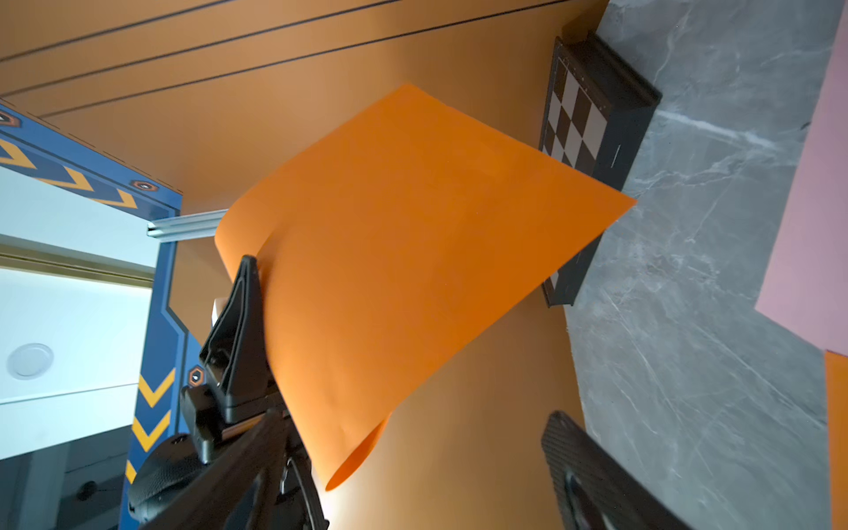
### Please tell me if, in the camera image, the end effector must shift up or down to be aimed at the black-and-grey checkered board at column 592, row 138.
up

### The black-and-grey checkered board at column 592, row 138 is on the left or the right of the end effector?
right

### In the direction the gripper is pointing, how far off is the black-and-grey checkered board at column 592, row 138 (mm)?
about 247 millimeters

